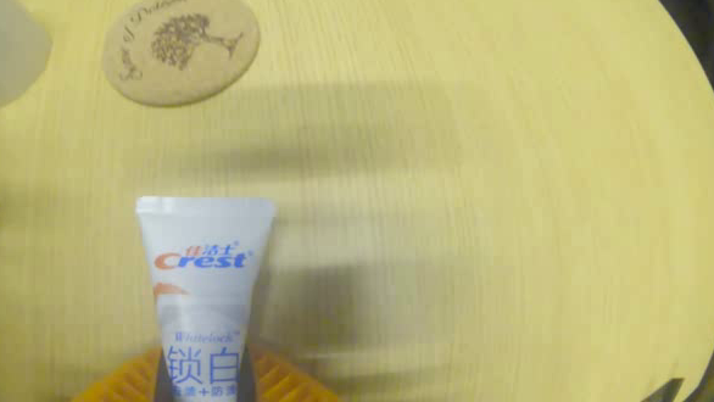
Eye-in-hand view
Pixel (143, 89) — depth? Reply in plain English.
Estimated at 16.7 cm.
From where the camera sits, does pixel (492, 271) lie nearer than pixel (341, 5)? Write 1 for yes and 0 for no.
1
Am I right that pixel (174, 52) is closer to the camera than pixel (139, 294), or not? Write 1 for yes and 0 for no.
0
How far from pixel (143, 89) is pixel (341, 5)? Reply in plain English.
I get 13.3 cm.
